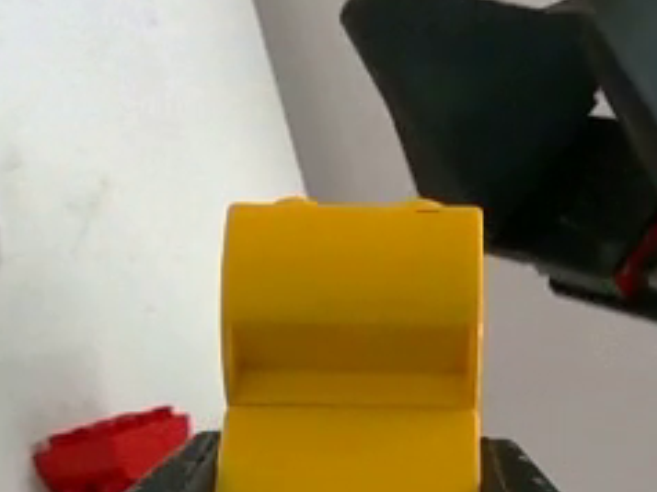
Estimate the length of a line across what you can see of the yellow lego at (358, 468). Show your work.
Physical size ≈ 3.2 cm
Opposite edges: (220, 465), (480, 471)
Apparent size = √((480 − 220)² + (471 − 465)²) = 260 px
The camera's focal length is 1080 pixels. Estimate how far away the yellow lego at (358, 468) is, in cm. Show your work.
Distance from the camera = focal length × physical size ÷ apparent size = 1080 × 3.2 ÷ 260 = 13.3 cm
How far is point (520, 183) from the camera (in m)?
0.285
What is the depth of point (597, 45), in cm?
19.1
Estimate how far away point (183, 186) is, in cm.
54.3
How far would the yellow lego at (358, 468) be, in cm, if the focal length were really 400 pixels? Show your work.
Distance from the camera = focal length × physical size ÷ apparent size = 400 × 3.2 ÷ 260 = 4.9 cm
